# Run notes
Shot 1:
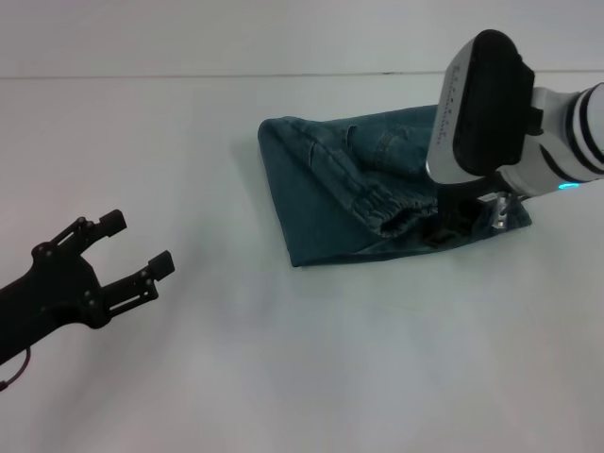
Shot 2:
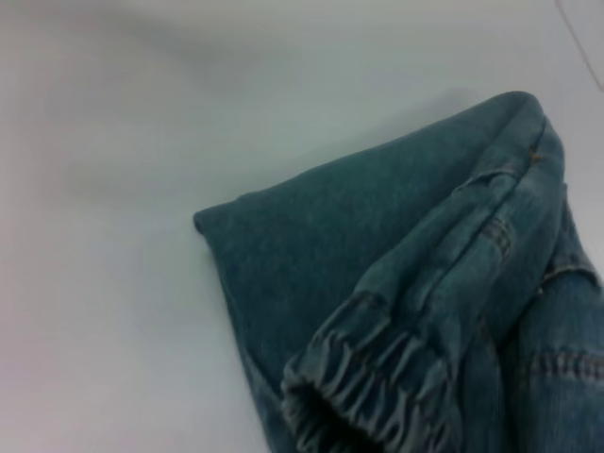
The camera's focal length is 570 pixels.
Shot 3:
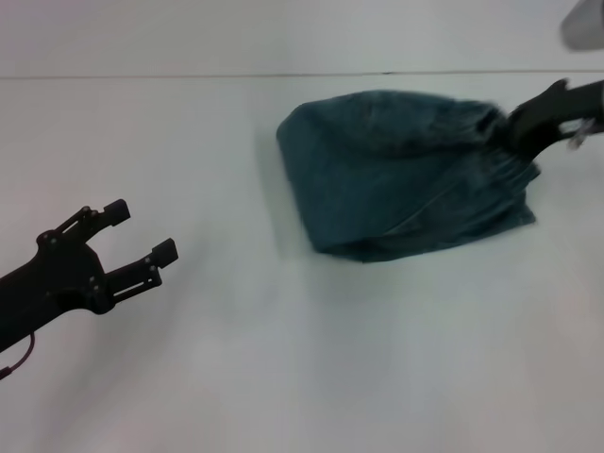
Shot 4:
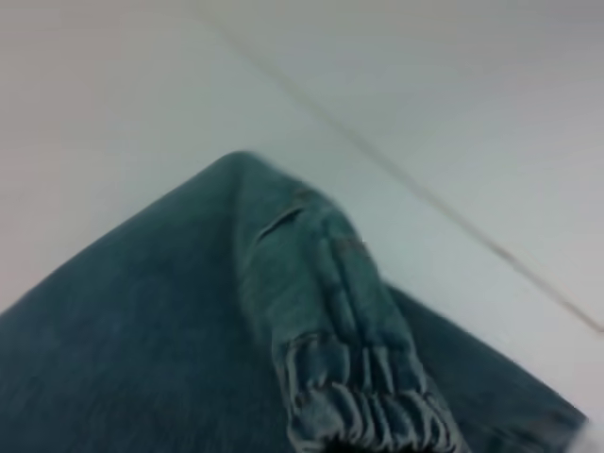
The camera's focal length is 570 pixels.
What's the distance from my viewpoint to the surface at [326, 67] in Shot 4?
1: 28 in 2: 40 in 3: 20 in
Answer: 3
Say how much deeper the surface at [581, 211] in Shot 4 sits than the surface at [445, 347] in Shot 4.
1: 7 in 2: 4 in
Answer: 2
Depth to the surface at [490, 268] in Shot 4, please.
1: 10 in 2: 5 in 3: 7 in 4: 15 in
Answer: 4
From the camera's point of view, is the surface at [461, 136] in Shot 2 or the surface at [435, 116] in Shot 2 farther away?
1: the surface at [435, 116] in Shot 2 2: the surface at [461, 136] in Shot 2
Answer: 1
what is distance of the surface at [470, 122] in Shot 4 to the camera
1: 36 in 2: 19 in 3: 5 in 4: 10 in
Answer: 2
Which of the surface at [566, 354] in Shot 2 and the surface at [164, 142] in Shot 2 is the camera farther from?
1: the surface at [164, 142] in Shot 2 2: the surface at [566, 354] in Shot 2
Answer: 1
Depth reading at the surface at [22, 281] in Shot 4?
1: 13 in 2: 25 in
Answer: 1
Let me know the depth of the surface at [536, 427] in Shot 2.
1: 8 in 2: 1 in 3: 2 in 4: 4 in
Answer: 1
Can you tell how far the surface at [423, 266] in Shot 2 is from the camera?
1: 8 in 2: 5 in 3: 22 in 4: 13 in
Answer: 1
